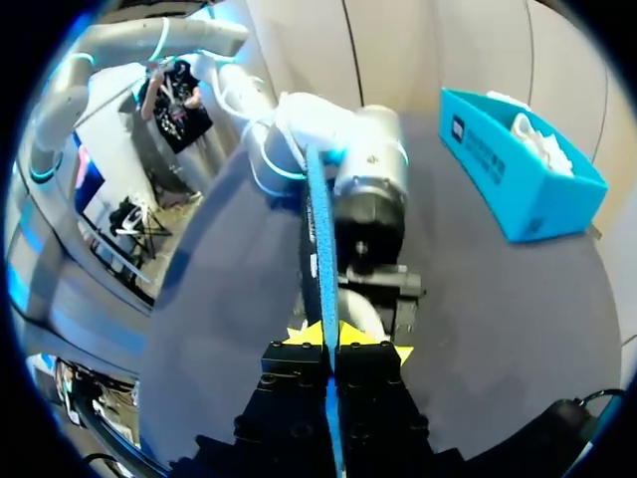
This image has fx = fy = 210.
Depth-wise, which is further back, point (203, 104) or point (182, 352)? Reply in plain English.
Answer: Farther: point (203, 104)
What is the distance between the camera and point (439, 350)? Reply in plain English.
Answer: It's about 19.2 cm away.
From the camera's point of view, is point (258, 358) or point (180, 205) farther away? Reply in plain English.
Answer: point (180, 205)
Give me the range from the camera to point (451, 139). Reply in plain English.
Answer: That's 38.9 cm.
